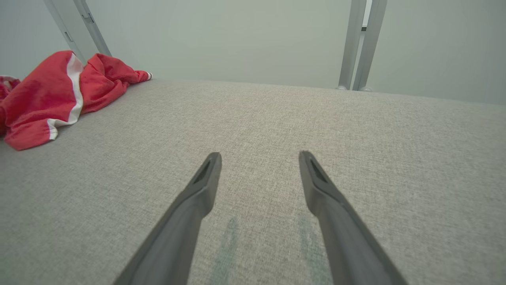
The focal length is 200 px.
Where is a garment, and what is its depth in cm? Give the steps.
Position in the image: (40, 99)
Edges: (53, 53), (80, 115)
Span in pixels = √((80 − 53)² + (115 − 53)²) = 68 px
Actual span ≈ 9.6 cm
Distance from the camera = focal length × actual span ÷ span in pixels = 200 × 9.6 ÷ 68 = 28.2 cm
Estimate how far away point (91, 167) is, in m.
0.199
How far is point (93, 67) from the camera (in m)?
0.310
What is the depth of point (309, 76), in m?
0.609
